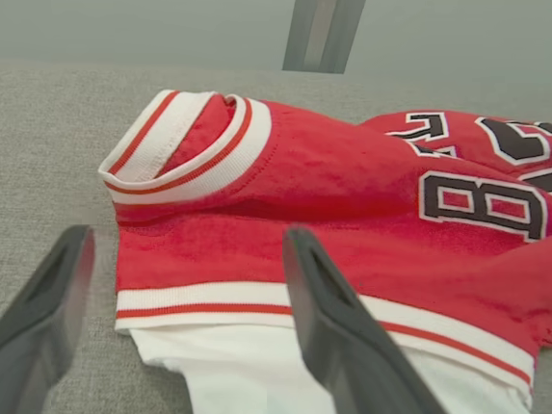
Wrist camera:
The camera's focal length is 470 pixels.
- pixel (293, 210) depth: 0.219 m
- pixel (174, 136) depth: 0.202 m
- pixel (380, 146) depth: 0.233 m
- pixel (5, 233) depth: 0.204 m
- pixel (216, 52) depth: 0.706 m
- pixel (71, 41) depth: 0.646 m
